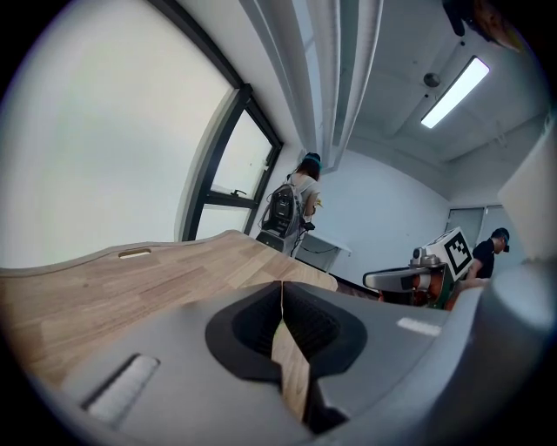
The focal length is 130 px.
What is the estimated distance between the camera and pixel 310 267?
31.77 inches

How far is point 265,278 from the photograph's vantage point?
1.716 feet

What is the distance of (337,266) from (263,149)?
2.302m

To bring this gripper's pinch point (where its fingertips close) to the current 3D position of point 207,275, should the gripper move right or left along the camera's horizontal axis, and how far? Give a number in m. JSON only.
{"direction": "left", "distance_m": 0.259}

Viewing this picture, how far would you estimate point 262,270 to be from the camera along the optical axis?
1.887ft

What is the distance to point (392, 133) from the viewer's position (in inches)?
77.98

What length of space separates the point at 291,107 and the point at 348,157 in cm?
185.1

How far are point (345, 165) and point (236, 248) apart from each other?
2475 mm

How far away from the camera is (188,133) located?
0.611 metres

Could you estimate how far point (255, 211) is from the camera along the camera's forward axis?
170.2 centimetres

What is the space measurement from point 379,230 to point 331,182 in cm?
129.7

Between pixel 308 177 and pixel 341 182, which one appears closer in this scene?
pixel 308 177

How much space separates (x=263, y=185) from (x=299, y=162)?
608 millimetres

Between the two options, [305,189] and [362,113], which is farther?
[362,113]

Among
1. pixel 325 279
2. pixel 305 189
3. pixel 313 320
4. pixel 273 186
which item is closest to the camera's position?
pixel 313 320

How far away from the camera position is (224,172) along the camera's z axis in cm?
104.5

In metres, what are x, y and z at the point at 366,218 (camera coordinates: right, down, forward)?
(1.586, -0.017, 2.172)

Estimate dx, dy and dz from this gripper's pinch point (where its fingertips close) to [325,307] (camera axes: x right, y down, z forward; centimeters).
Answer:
(1.7, -0.5, -4.7)

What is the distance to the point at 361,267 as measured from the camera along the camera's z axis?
2180 millimetres

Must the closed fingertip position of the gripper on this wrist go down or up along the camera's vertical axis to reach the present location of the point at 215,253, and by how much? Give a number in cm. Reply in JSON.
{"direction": "down", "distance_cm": 10.0}

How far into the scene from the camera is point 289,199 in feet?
3.473

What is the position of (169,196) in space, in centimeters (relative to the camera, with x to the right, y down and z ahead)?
(-70.5, -14.3, 67.4)

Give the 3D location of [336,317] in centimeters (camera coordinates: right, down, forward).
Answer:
(2.8, 5.1, 5.5)

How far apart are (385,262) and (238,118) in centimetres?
308.4

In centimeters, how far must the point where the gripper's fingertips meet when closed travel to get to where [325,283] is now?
67.4

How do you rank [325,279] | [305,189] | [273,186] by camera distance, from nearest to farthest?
[325,279] → [305,189] → [273,186]

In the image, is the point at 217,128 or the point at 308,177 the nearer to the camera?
the point at 217,128
